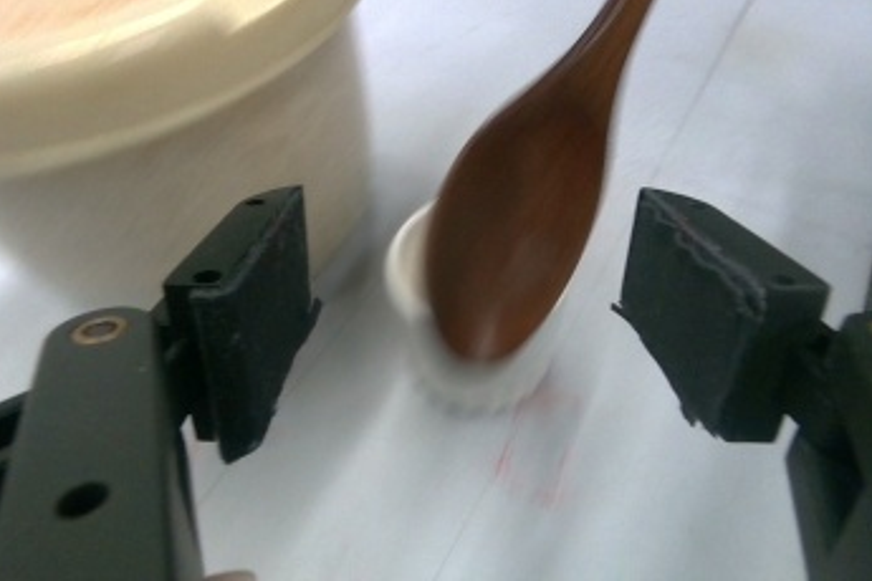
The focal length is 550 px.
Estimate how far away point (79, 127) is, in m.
0.136
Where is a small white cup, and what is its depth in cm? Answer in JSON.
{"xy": [473, 385], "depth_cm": 20.3}
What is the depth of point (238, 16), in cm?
14.5
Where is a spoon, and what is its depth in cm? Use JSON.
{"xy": [516, 208], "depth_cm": 15.4}
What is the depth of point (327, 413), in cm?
23.5
